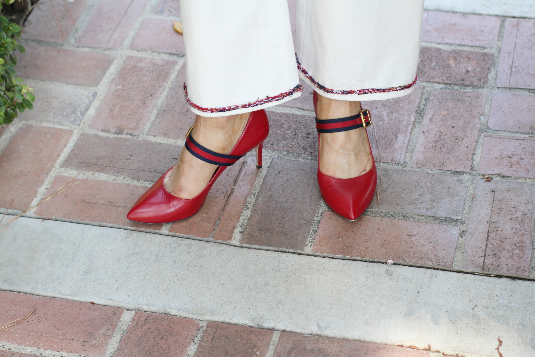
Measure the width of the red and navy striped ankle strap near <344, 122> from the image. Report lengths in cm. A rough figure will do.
Close to 2 centimetres.
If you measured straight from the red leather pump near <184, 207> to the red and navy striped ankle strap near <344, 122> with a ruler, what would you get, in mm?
Somewhere around 256 millimetres.
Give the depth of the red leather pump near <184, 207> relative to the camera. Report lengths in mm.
I'd say 1063 millimetres.
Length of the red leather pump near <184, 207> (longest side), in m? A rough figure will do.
0.23 metres end to end.
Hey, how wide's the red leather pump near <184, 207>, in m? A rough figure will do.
roughly 0.07 metres
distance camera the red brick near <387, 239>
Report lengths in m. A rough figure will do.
Roughly 1.04 metres from the viewpoint.
